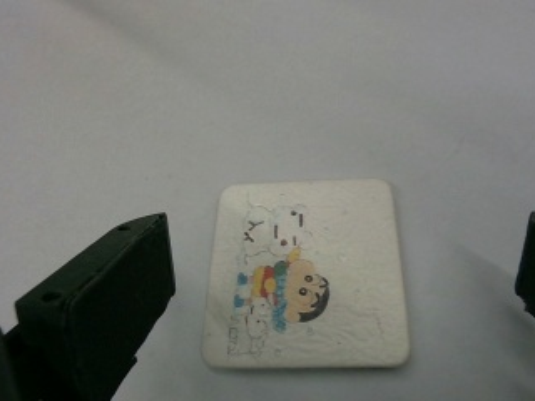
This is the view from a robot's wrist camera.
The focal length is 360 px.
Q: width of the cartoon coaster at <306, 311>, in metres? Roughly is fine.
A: 0.06 metres
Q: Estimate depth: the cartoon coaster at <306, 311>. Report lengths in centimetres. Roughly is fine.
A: 11 centimetres
